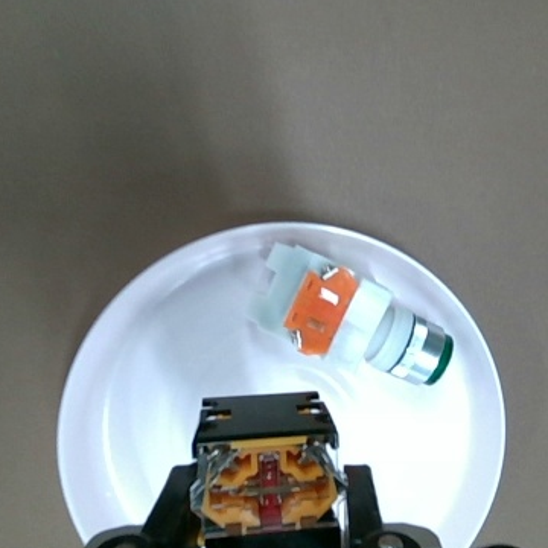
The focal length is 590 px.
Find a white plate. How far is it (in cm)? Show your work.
Location: (172, 343)
Endpoints: (68, 376), (502, 397)
Size in the image = √((502 - 68)² + (397 - 376)²) = 435 px
Real size ≈ 17.8 cm
Distance from the camera = focal length × real size / size in the image = 590 × 17.8 / 435 = 24.1 cm
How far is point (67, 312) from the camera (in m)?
0.24
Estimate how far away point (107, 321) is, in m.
0.23
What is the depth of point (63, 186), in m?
0.24
